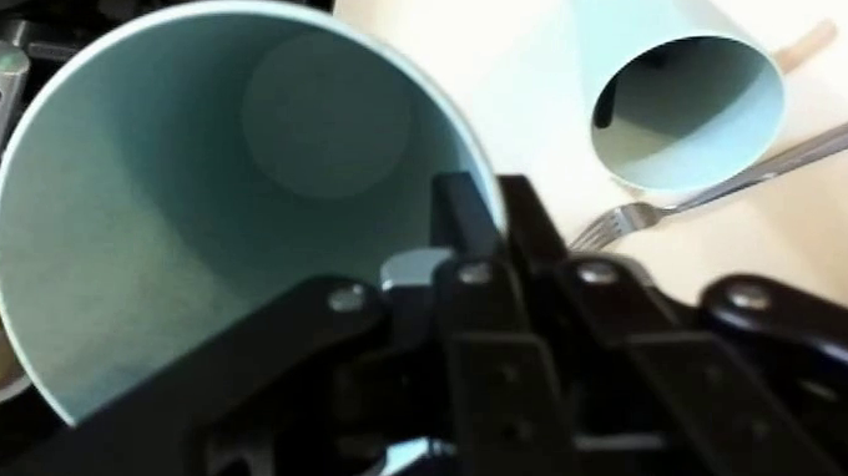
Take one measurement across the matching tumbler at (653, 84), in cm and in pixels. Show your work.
True span ≈ 8.7 cm
Endpoints: (592, 148), (722, 13)
Apparent span = √((722 - 592)² + (148 - 13)²) = 187 px
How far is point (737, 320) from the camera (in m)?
0.117
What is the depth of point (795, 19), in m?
0.533
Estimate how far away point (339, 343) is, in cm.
11.2
